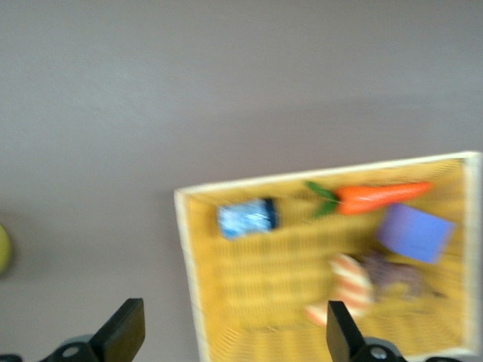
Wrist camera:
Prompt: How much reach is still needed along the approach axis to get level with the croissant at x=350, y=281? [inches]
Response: Approx. 11.0 in.

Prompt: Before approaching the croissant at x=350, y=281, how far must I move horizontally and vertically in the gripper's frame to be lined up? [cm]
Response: 14.6 cm to the right and 10.1 cm down.

